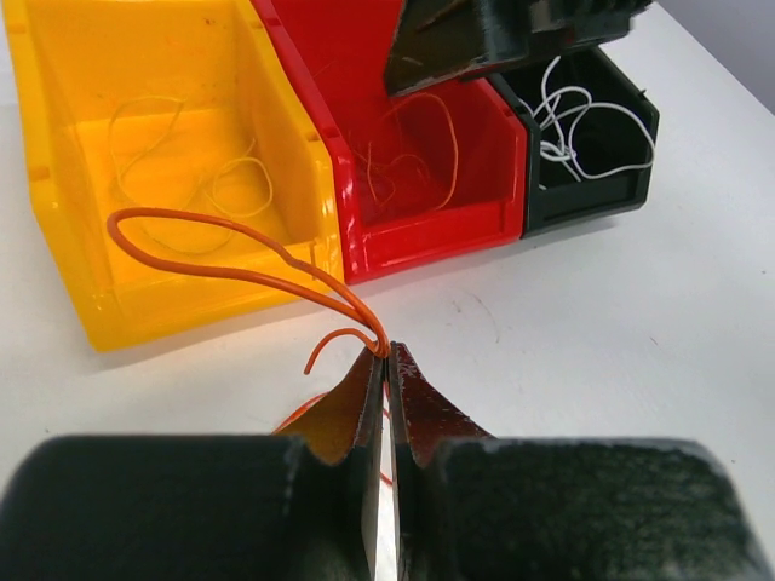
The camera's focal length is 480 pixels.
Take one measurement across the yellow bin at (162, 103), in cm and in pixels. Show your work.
Physical size ~ 12.0 cm
Opposite edges: (29, 179), (319, 136)
Size in the image = sqrt((319 - 29)**2 + (179 - 136)**2) = 293 px
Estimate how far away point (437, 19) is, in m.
0.187
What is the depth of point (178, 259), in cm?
26.0
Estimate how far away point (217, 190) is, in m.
0.288
